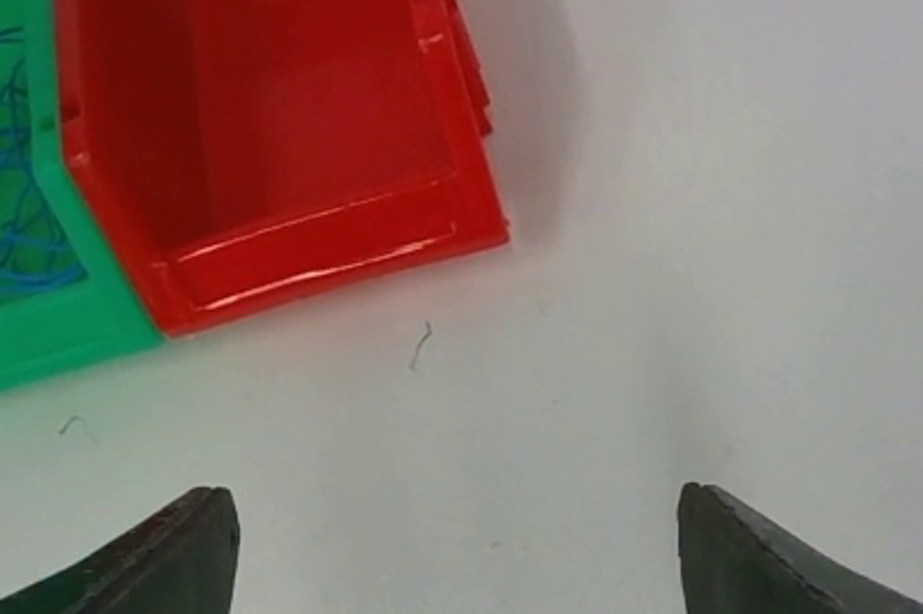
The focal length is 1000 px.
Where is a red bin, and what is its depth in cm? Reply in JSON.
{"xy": [273, 88], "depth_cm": 37.8}
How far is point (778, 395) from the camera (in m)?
0.301
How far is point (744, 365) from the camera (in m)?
0.306
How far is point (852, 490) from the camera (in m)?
0.288
